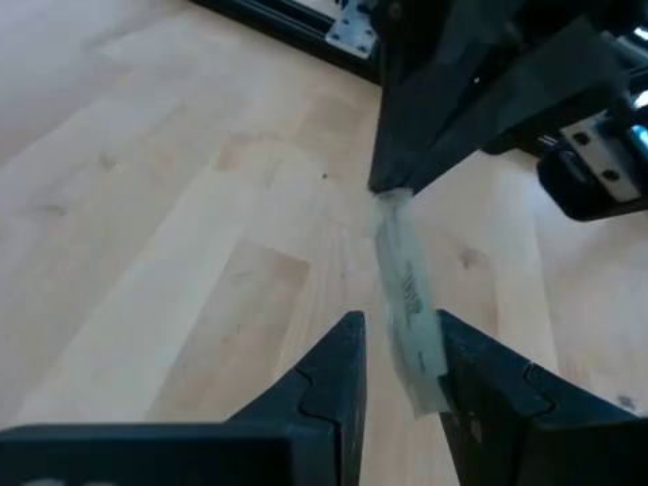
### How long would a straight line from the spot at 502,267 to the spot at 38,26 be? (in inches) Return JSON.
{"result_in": 16.6}

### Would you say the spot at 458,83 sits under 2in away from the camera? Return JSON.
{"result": false}

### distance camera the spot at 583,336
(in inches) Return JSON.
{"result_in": 12.6}

